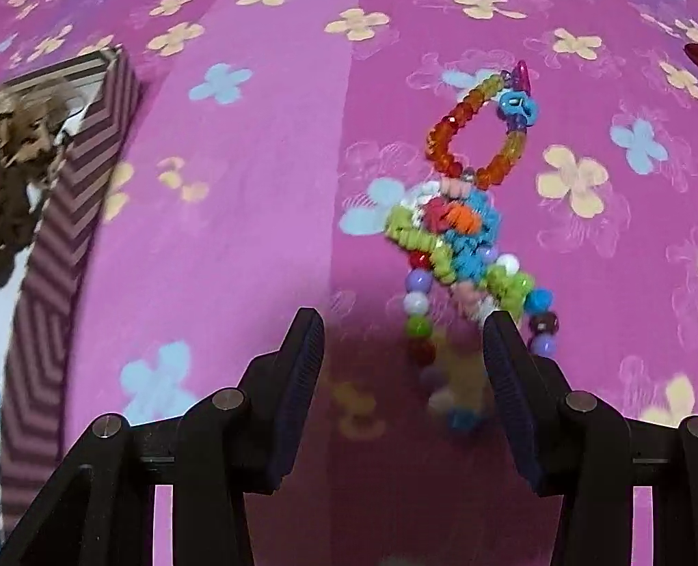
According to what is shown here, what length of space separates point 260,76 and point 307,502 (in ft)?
0.685

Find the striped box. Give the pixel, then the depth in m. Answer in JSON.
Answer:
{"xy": [65, 227], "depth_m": 0.150}

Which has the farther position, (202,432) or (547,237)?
(547,237)

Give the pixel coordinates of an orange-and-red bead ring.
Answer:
(476,131)

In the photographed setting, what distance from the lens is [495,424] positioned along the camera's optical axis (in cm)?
13.2

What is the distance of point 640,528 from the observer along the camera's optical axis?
107 mm

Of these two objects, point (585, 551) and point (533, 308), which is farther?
point (533, 308)

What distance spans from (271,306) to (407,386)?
0.057 metres

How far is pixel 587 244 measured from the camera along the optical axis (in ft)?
0.513

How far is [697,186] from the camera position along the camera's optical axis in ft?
0.536

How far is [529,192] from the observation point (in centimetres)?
16.9

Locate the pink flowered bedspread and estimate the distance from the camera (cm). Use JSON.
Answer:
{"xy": [284, 63], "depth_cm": 21.5}

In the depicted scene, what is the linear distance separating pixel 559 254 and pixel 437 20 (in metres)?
0.177

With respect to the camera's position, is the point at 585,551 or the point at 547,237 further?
the point at 547,237

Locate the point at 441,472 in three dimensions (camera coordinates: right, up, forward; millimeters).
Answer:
(29, -64, 127)

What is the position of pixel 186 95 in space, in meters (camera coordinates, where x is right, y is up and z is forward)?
(-0.096, 0.102, 0.210)

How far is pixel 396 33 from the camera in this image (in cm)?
22.3

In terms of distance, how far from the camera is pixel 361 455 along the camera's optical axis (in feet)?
0.433

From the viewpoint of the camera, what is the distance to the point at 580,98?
0.192m

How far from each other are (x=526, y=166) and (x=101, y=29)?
34.7cm
